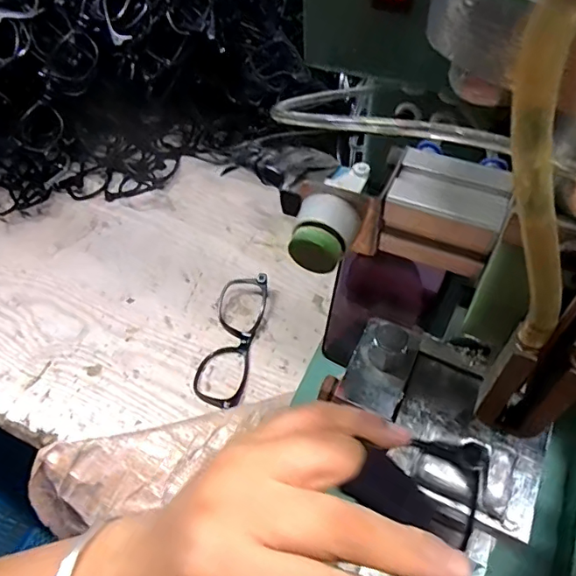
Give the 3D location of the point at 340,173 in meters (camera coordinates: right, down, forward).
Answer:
(0.020, -0.043, 0.191)

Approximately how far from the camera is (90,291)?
546 millimetres

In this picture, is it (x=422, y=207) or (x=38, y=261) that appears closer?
(x=422, y=207)

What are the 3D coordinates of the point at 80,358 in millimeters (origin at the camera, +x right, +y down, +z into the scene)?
(-205, 70, 497)

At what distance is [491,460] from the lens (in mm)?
235

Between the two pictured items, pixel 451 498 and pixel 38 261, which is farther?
pixel 38 261

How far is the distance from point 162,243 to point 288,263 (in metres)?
0.15

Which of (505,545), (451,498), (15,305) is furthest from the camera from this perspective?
(15,305)

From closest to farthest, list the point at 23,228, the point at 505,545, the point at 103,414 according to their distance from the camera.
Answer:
the point at 505,545 < the point at 103,414 < the point at 23,228

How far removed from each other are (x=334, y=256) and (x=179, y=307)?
378mm

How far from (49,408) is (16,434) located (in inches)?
1.33

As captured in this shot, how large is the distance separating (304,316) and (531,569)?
281 mm

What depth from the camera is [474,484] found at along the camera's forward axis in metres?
0.23

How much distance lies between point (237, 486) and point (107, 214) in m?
0.50

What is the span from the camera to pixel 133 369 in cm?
48.7

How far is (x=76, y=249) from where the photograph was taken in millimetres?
577

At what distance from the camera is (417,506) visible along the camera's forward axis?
0.21 metres

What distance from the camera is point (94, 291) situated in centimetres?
54.6

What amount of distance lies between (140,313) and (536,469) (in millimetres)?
400

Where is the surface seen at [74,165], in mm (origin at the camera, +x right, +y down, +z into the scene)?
(-267, -154, 630)

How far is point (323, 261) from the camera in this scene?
17.7 cm

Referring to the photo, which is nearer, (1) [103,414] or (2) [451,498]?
(2) [451,498]

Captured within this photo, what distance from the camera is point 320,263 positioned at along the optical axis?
178mm
